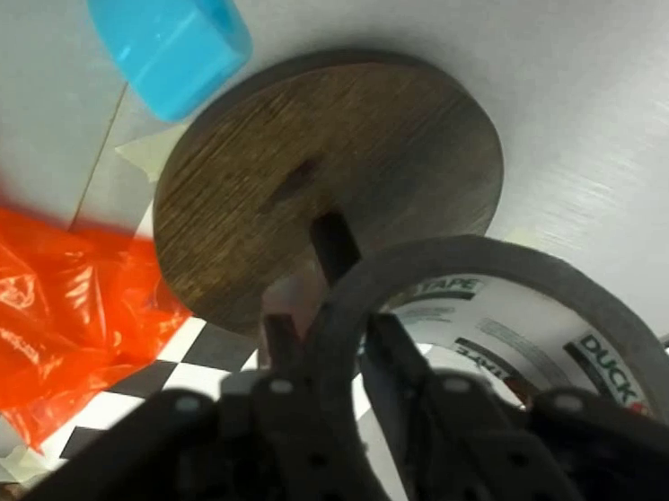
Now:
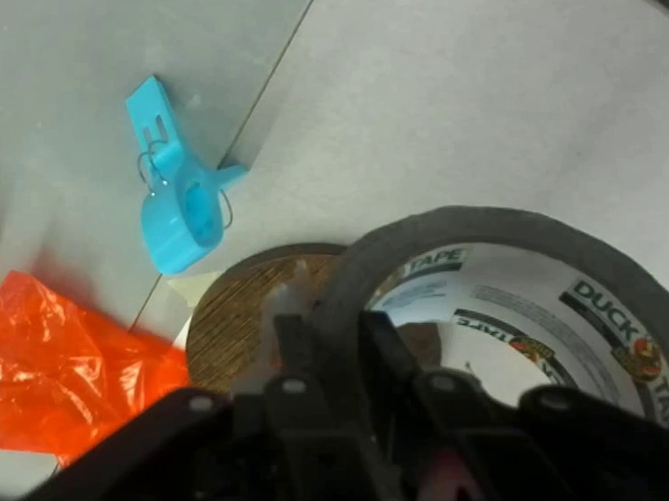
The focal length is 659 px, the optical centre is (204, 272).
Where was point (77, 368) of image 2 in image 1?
[0, 295]
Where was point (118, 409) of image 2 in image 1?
[73, 336]
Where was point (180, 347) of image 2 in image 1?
[145, 236]
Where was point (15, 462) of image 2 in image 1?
out of view
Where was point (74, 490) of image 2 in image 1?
on the gripper
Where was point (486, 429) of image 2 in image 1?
on the gripper
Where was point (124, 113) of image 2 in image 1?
out of view
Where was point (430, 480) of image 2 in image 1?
on the gripper
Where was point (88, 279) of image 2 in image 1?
out of view
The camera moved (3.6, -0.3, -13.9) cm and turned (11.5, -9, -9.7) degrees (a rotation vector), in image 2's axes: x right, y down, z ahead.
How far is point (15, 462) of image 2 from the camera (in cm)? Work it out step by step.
In image 1: out of view, so can't triangulate
Depth by eye ~ 55.2 cm
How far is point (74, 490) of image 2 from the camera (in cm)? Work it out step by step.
In image 1: it moves with the camera, so can't triangulate
Depth by eye ~ 9.8 cm
